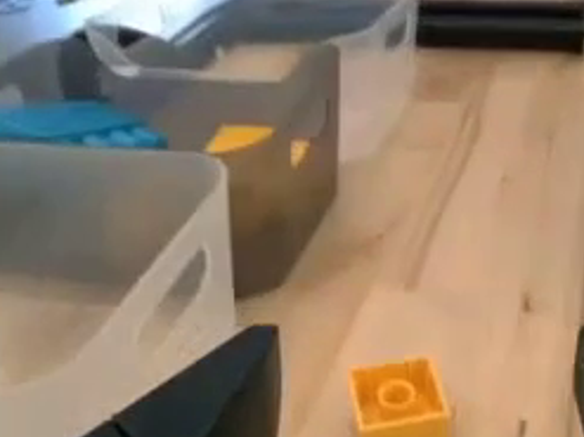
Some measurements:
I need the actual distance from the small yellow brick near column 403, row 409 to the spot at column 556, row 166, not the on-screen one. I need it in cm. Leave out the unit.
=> 22.9
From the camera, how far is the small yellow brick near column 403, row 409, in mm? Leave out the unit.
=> 267
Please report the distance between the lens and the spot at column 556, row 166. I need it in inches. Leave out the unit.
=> 17.2
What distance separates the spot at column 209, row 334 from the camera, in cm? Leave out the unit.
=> 30.9
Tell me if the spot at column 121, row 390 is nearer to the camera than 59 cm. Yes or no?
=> yes
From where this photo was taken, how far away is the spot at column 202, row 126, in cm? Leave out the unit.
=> 47.8
